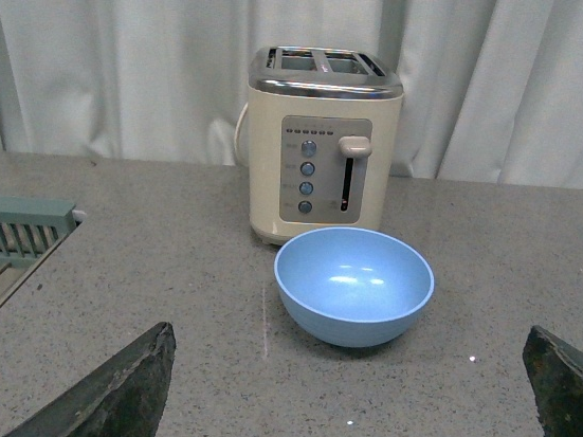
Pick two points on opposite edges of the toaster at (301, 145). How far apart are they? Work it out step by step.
Physical size ≈ 14.5 cm
Opposite edges: (249, 145), (393, 145)
Size in pixels = 393 - 249 = 144 px
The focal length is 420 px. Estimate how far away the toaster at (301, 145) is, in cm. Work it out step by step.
Depth = focal length · physical size / size in pixels = 420 · 14.5 / 144 = 42.3 cm
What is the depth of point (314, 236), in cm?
41.4
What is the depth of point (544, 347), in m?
0.091
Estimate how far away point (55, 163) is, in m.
0.679
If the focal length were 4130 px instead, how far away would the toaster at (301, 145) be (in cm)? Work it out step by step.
Depth = focal length · physical size / size in pixels = 4130 · 14.5 / 144 = 415.9 cm
